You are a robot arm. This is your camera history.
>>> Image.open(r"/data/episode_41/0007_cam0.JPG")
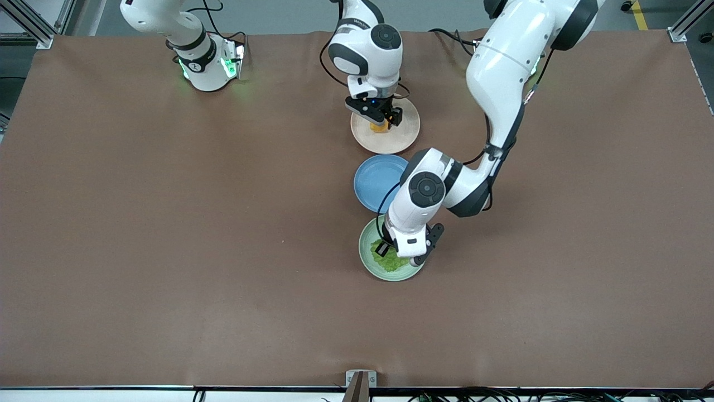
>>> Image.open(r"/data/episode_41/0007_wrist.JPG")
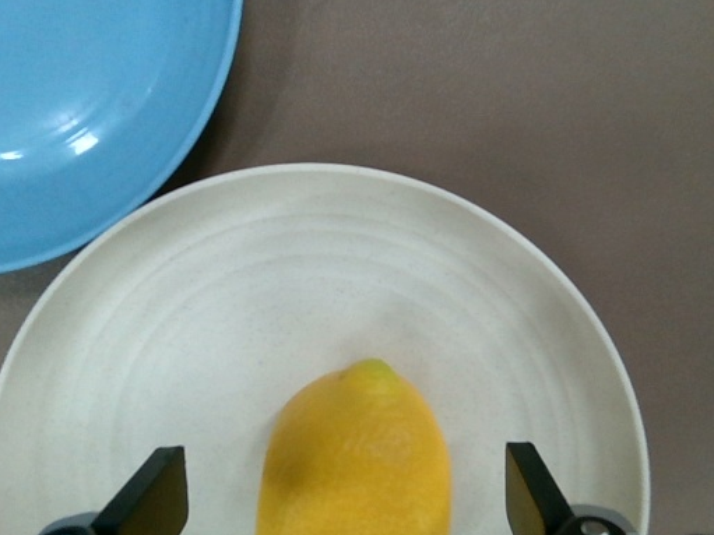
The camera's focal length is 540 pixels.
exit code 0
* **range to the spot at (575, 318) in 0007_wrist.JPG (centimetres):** 17.3
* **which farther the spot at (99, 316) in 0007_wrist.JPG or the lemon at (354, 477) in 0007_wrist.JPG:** spot at (99, 316) in 0007_wrist.JPG
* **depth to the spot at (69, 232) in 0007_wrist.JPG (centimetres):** 17.5
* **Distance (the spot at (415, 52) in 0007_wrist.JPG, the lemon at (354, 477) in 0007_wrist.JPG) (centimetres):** 14.6
